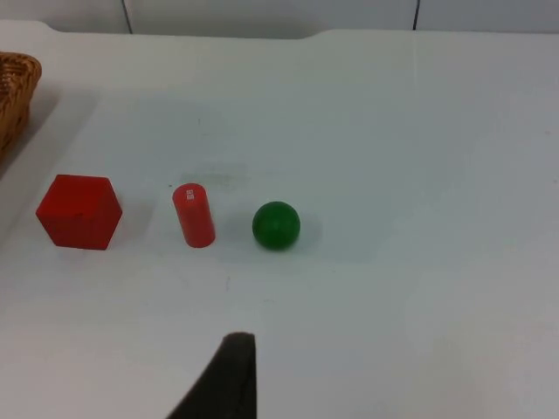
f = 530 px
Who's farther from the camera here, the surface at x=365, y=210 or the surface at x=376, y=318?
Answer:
surface at x=365, y=210
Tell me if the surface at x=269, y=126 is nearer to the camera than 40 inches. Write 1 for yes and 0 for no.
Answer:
1
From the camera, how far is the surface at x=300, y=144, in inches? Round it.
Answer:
23
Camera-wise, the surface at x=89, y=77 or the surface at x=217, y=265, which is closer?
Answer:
surface at x=217, y=265
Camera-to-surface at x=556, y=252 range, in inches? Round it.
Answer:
19
